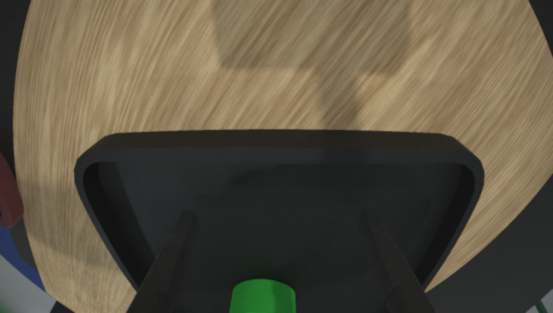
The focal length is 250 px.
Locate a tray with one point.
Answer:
(279, 207)

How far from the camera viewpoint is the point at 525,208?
11.9 cm

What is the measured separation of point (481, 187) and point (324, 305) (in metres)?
0.130

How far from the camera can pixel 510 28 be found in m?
0.066

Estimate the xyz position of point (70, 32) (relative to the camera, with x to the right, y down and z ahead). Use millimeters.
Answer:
(-92, -55, 73)

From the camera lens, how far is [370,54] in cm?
8.0

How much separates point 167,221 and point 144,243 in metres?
0.031

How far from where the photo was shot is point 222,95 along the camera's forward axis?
0.089 m

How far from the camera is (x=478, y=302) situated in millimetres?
192

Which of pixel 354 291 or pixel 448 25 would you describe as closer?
pixel 448 25

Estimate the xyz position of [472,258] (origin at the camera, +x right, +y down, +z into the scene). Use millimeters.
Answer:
(156, 81, 142)

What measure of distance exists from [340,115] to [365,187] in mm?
35

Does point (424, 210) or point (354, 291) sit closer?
point (424, 210)

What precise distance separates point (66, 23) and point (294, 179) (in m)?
0.127

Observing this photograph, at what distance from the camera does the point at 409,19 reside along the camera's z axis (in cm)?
7.2

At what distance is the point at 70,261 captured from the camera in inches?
6.26

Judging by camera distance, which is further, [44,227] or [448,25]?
[44,227]

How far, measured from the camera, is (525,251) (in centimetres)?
14.8

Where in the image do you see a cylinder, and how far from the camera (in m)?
[263, 297], 0.124 m
